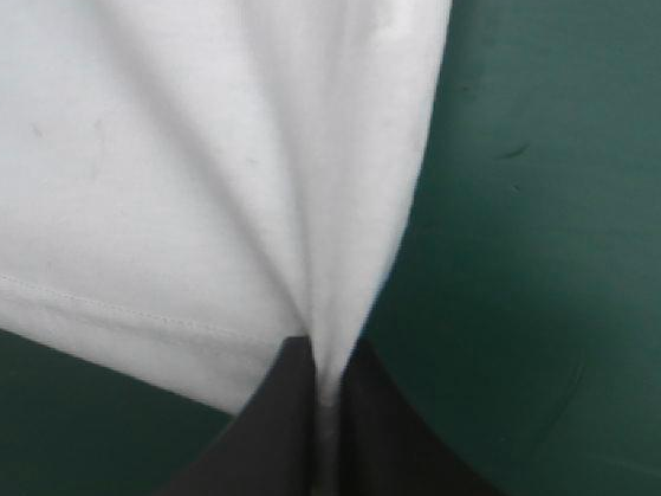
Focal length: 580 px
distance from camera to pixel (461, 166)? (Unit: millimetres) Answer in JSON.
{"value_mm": 166}
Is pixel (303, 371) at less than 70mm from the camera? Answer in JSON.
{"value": false}
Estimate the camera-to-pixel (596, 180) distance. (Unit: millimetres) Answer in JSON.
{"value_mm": 158}
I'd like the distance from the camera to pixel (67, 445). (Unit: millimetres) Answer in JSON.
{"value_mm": 200}
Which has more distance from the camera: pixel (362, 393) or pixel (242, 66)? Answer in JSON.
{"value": "pixel (242, 66)"}
